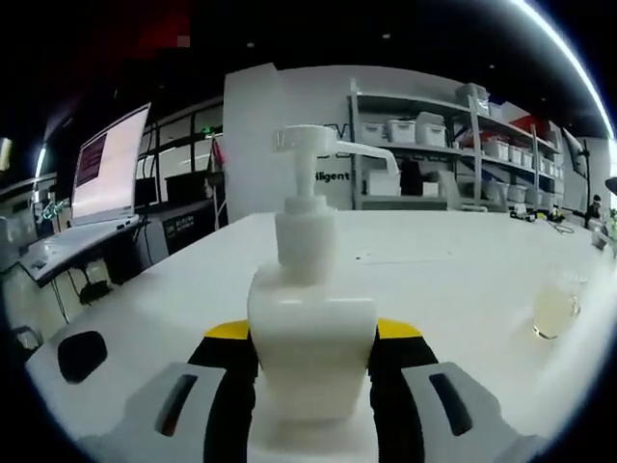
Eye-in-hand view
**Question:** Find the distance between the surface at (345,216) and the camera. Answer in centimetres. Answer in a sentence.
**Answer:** The distance from the camera to the surface at (345,216) is 88.3 cm.

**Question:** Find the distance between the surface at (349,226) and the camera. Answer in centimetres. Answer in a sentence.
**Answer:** The distance from the camera to the surface at (349,226) is 69.7 cm.

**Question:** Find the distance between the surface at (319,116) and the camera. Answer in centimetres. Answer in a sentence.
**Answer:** The distance from the camera to the surface at (319,116) is 240.3 cm.

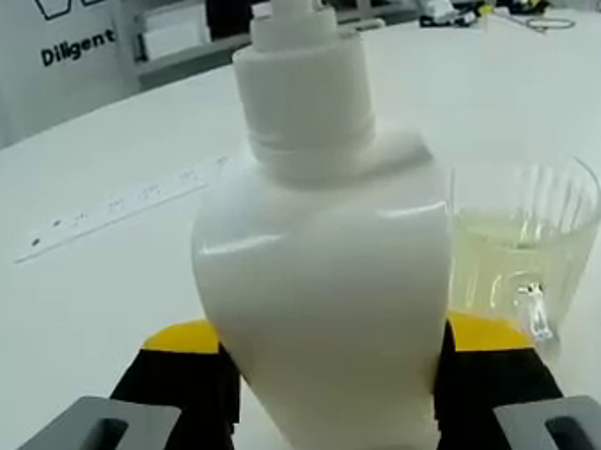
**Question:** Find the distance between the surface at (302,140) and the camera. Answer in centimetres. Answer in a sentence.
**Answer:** The distance from the camera to the surface at (302,140) is 7.2 cm.

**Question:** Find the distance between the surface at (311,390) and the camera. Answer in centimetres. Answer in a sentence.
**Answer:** The distance from the camera to the surface at (311,390) is 9.6 cm.

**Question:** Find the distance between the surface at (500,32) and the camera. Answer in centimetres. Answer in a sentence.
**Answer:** The distance from the camera to the surface at (500,32) is 78.0 cm.

